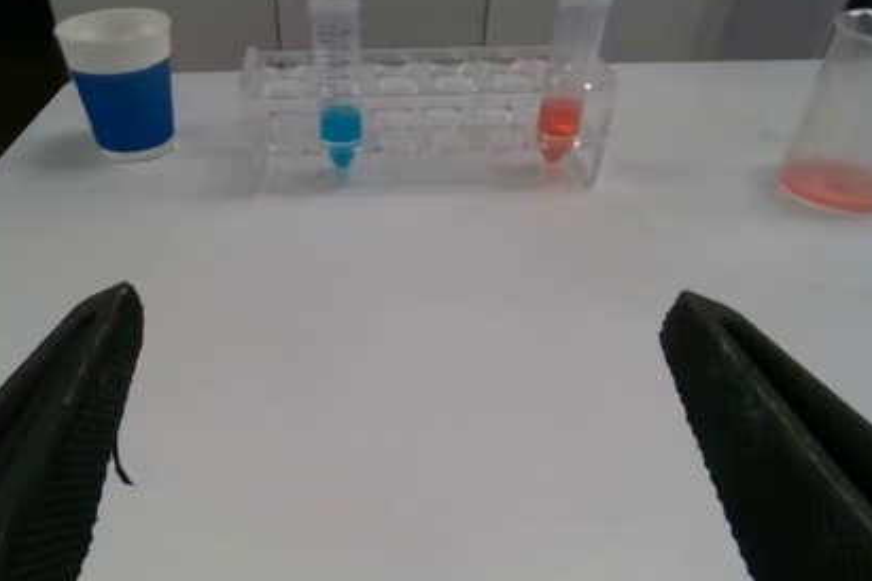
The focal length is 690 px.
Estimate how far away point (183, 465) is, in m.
0.292
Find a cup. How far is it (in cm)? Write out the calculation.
Position in the image: (134, 111)
Endpoints: (111, 9), (118, 159)
Apparent size = √((118 - 111)² + (159 - 9)²) = 150 px
Physical size ≈ 10.8 cm
Distance = focal length · physical size / apparent size = 690 · 10.8 / 150 = 49.7 cm
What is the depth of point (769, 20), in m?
1.198
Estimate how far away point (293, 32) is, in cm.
131.7
